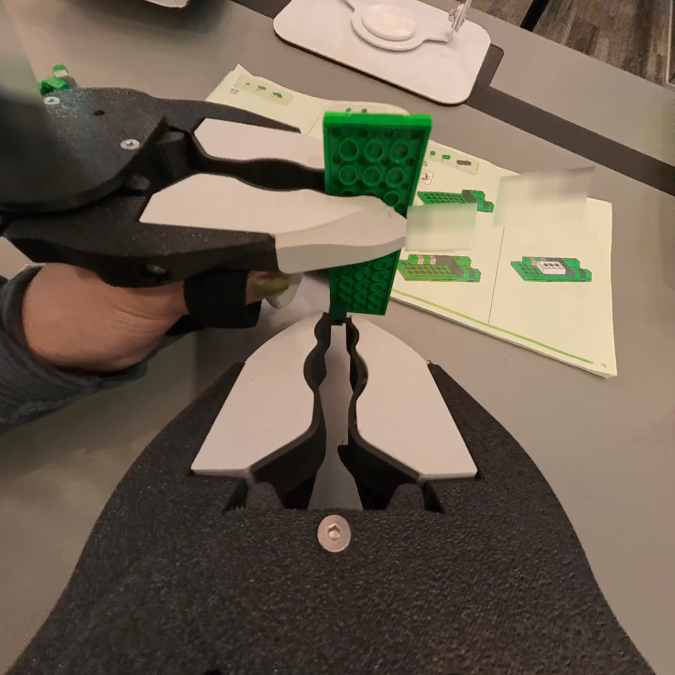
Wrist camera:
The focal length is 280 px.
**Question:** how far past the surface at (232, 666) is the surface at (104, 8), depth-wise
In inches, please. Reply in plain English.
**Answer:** The range offset of the surface at (104, 8) beyond the surface at (232, 666) is 9.9 inches.

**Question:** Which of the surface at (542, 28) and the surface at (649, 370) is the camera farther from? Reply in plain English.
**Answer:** Of the surface at (542, 28) and the surface at (649, 370), the one farther from the camera is the surface at (542, 28).

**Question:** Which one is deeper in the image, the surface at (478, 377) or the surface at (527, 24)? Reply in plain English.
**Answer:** Of the surface at (527, 24) and the surface at (478, 377), the one sitting further away is the surface at (527, 24).

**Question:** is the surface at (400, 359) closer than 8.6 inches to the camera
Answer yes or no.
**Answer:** yes

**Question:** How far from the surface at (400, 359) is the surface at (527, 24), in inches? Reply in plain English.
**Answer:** A straight line from the surface at (527, 24) to the surface at (400, 359) would be 62.5 inches long.

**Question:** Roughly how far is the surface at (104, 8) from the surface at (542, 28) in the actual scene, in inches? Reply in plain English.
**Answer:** distance from the surface at (104, 8) to the surface at (542, 28) is roughly 100.3 inches

